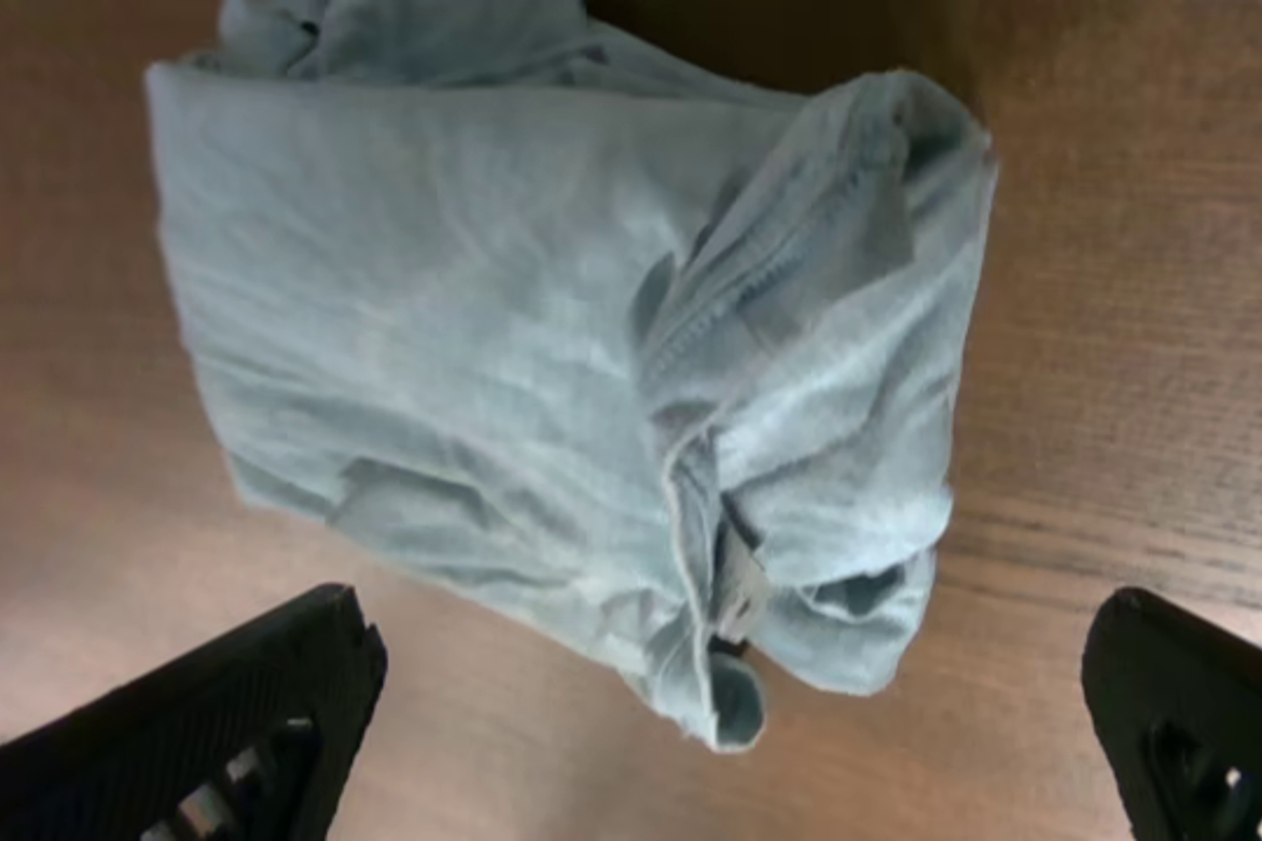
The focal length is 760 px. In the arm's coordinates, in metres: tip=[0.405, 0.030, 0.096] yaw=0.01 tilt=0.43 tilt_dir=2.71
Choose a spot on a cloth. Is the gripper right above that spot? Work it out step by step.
Cloth: pixel (578, 272)
Spot straight below the gripper: (860, 506)
Gap right in the picture ≈ -0.058 m
Gap up in the picture ≈ 0.048 m
Picture right, in the arm's axes = (cos(yaw), sin(yaw)) = (cos(0.01), sin(0.01)) = (1.000, 0.010)
Picture up, in the arm's axes = (-sin(yaw), cos(yaw)) = (-0.010, 1.000)
Move = gap right * picture right + gap up * picture up = -0.058 * (1.000, 0.010) + 0.048 * (-0.010, 1.000) = (-0.058, 0.047) m
Target = tip + move = (0.405, 0.030) + (-0.058, 0.047) = (0.347, 0.077) m
Length of the move = sqrt((-0.058)^2 + 0.047^2) = 0.075 m
Lined up (within 0.02 m)? 0.075 >= 0.02, so no
